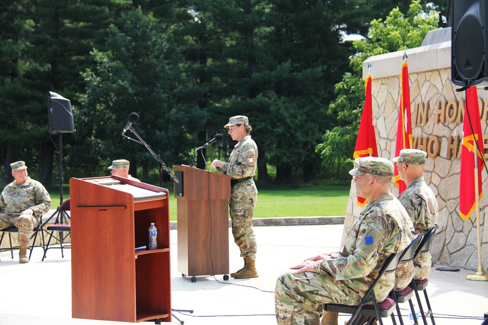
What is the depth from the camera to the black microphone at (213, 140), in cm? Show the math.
Opposite edges: (203, 147), (219, 133)
True span parallel to the image plane ≈ 24.4 cm
Span in the image = √((219 − 203)² + (147 − 133)²) = 21 px
Focal length ≈ 1110 px
Distance = focal length × true span ÷ span in the image = 1110 × 24.4 ÷ 21 = 1289.7 cm
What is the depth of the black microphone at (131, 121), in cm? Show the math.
Opposite edges: (121, 132), (139, 116)
True span parallel to the image plane ≈ 23.1 cm
Span in the image = √((139 − 121)² + (132 − 116)²) = 24 px
Distance = focal length × true span ÷ span in the image = 1110 × 23.1 ÷ 24 = 1068.4 cm
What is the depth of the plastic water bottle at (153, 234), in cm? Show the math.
Opposite edges: (152, 222), (152, 249)
True span parallel to the image plane ≈ 21.9 cm
Span in the image = 249 − 222 = 27 px
Distance = focal length × true span ÷ span in the image = 1110 × 21.9 ÷ 27 = 900.3 cm
